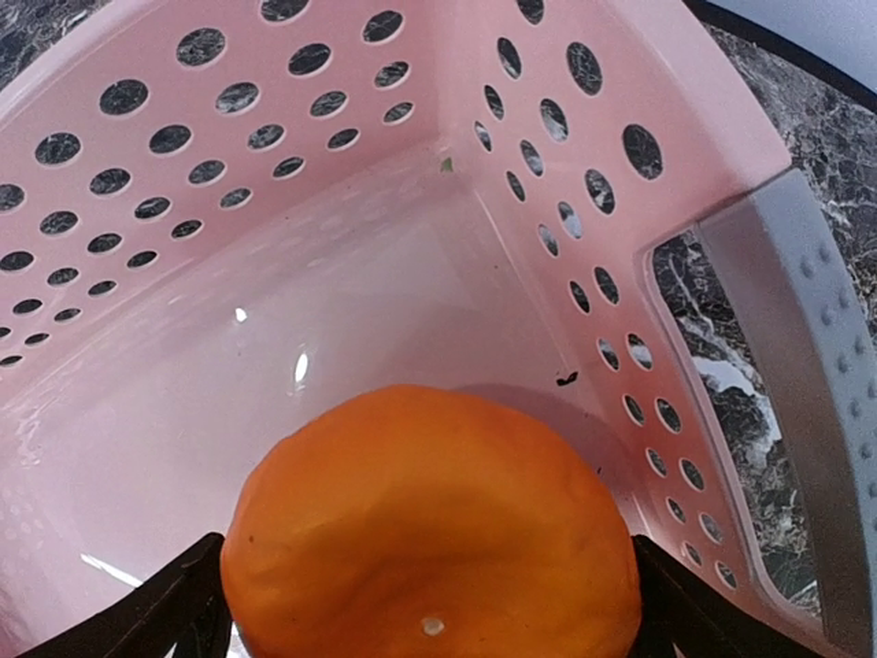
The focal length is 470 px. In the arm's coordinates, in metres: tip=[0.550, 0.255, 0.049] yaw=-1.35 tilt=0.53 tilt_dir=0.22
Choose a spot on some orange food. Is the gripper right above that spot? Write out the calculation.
Orange food: at (425, 507)
Where the gripper would land: (427, 568)
Offset right in the image ≈ 0.000 m
Offset up in the image ≈ 0.024 m
Image right, in the arm's axes = (cos(yaw), sin(yaw)) = (cos(-1.35), sin(-1.35)) = (0.219, -0.976)
Image up, in the arm's axes = (-sin(yaw), cos(yaw)) = (0.976, 0.219)
Move = offset right * image right + offset up * image up = 0.000 * (0.219, -0.976) + 0.024 * (0.976, 0.219) = (0.023, 0.005) m
Target = tip + move = (0.550, 0.255) + (0.023, 0.005) = (0.573, 0.260) m
Distance to move = sqrt(0.023^2 + 0.005^2) = 0.024 m
Lined up (within 0.02 m)? 0.024 >= 0.02, so no
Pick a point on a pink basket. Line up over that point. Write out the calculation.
Pink basket: at (343, 178)
Where the gripper would land: (427, 568)
Offset right in the image ≈ -0.022 m
Offset up in the image ≈ 0.095 m
Image right, in the arm's axes = (cos(yaw), sin(yaw)) = (cos(-1.35), sin(-1.35)) = (0.219, -0.976)
Image up, in the arm's axes = (-sin(yaw), cos(yaw)) = (0.976, 0.219)
Move = offset right * image right + offset up * image up = -0.022 * (0.219, -0.976) + 0.095 * (0.976, 0.219) = (0.088, 0.042) m
Target = tip + move = (0.550, 0.255) + (0.088, 0.042) = (0.638, 0.297) m
Distance to move = sqrt(0.088^2 + 0.042^2) = 0.098 m
Already lined up (within 0.02 m)? 0.098 >= 0.02, so no
